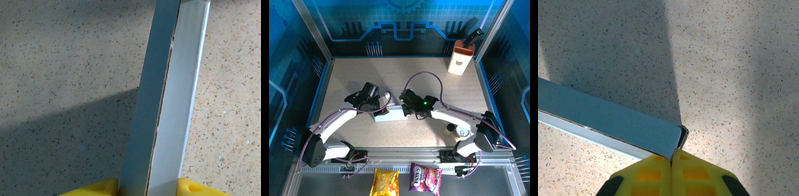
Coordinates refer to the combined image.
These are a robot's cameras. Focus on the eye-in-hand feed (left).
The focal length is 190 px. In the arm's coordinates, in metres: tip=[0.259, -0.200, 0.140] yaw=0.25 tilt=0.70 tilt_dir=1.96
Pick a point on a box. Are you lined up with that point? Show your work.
Box: pixel (168, 124)
Spot straight below the gripper: (146, 189)
Error right in the image ≈ 0.011 m
Error up in the image ≈ 0.028 m
Image right, in the arm's axes = (cos(yaw), sin(yaw)) = (cos(0.25), sin(0.25)) = (0.969, 0.247)
Image up, in the arm's axes = (-sin(yaw), cos(yaw)) = (-0.247, 0.969)
Move = error right · image right + error up · image up = 0.011 · (0.969, 0.247) + 0.028 · (-0.247, 0.969) = (0.004, 0.030) m
Target = tip + move = (0.259, -0.200) + (0.004, 0.030) = (0.263, -0.170) m
Length of the move = √(0.004² + 0.030²) = 0.030 m
Lined up (within 0.02 m)? 0.030 ≥ 0.02, so no
